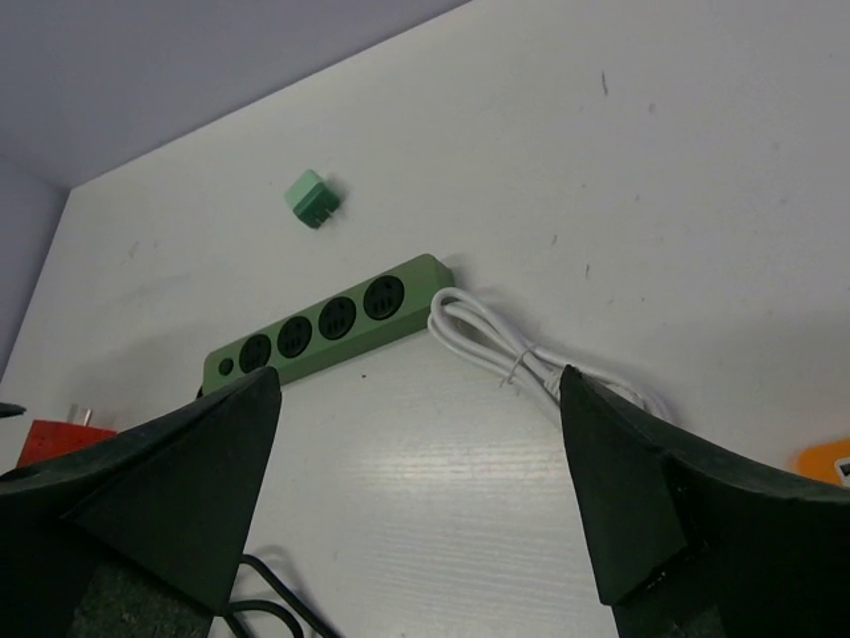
**Report the distance the green power strip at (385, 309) lies ahead of the fingertips along the gripper's heading. (in millimetres) No need to be exact. Write numbers in words.**
One hundred seventy-five millimetres.

**Should you shift left or right to be lined up with the green power strip?**
Left.

